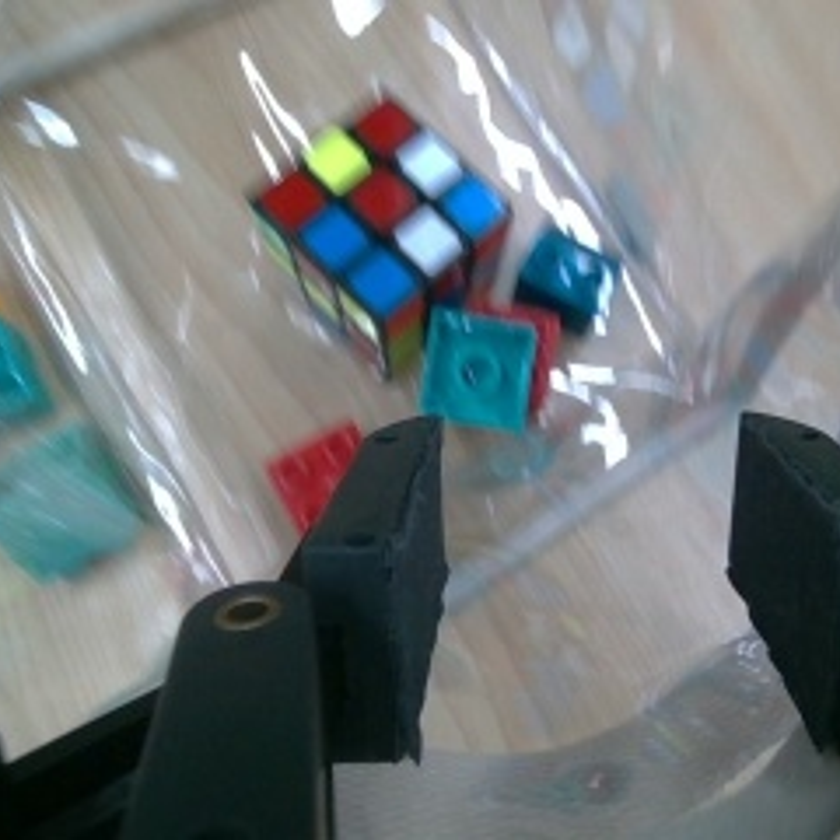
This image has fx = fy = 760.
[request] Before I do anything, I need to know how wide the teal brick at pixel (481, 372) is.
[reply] 3.3 cm.
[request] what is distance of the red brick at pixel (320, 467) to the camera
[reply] 24.0 cm.
